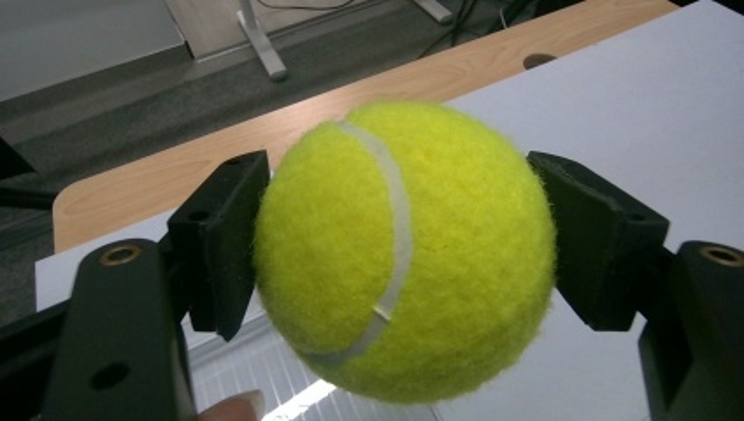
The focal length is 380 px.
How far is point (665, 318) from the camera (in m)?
0.071
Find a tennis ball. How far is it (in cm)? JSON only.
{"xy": [404, 258], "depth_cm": 7.2}
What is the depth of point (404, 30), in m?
1.685
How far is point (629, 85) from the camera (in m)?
0.409
